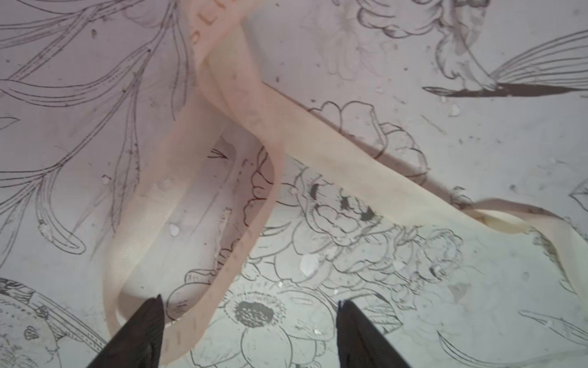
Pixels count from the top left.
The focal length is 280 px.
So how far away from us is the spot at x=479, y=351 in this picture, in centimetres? 20.8 cm, roughly.
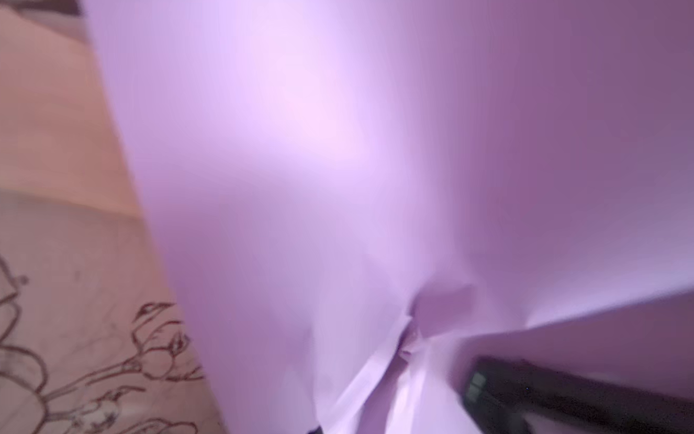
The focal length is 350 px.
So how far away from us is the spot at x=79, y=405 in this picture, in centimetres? 6.0 cm, roughly.
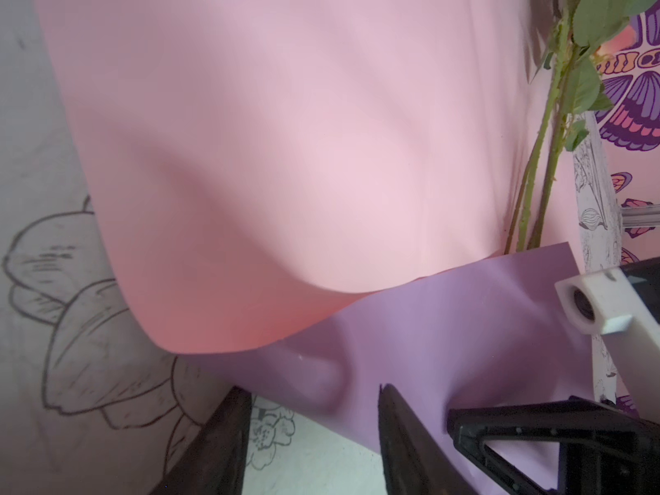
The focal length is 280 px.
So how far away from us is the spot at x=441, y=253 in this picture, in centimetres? 17.3 cm, roughly.
